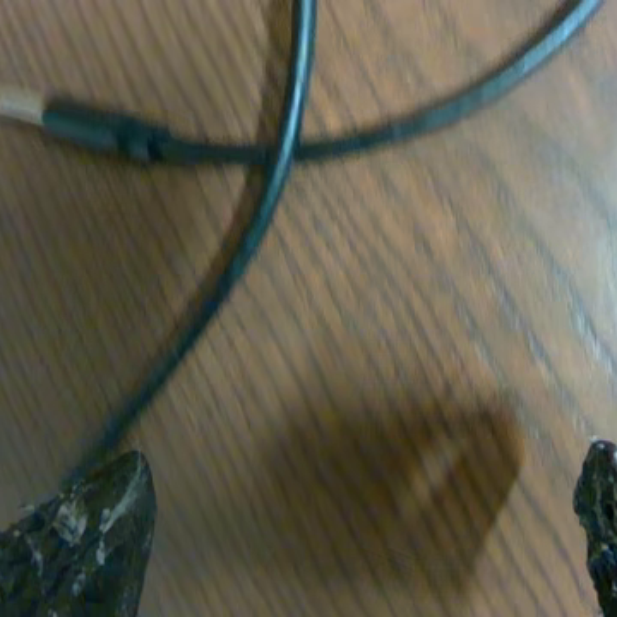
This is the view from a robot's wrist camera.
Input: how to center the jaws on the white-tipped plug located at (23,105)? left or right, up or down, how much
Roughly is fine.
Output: 81 millimetres left / 60 millimetres up
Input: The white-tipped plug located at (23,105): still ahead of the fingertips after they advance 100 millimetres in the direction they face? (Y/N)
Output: N
